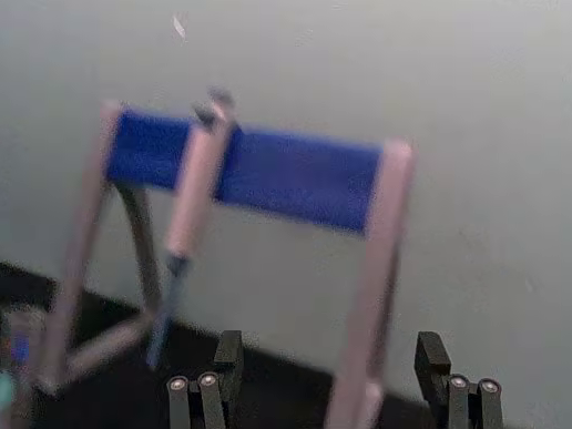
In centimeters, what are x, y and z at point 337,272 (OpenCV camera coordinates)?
(5.7, 6.3, 48.1)

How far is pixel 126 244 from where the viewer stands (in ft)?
1.952

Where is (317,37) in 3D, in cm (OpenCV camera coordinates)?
(3.2, -18.1, 44.0)

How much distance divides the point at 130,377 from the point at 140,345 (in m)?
0.059

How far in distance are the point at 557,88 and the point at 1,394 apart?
453mm

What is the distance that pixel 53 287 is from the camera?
0.641 metres

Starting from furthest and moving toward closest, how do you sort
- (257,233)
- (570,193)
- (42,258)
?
1. (42,258)
2. (257,233)
3. (570,193)

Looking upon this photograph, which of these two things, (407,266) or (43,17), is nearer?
(407,266)

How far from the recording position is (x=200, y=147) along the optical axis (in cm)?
35.0

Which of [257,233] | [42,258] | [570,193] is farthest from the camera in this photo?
[42,258]

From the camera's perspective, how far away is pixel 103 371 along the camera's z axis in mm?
462

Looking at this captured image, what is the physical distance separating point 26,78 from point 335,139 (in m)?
0.452

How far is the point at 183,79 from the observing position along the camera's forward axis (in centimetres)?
51.3

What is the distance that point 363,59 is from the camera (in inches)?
16.76

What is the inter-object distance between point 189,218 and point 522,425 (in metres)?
0.385

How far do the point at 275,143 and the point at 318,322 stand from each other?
23.4 cm

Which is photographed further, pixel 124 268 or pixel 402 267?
pixel 124 268

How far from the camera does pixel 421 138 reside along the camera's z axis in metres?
0.417

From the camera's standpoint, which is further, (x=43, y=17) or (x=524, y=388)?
(x=43, y=17)

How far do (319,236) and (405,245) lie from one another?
93 mm

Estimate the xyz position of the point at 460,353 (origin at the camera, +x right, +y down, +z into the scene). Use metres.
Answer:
(0.179, 0.142, 0.439)

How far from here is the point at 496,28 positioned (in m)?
0.375

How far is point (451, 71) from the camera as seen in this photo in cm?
39.6
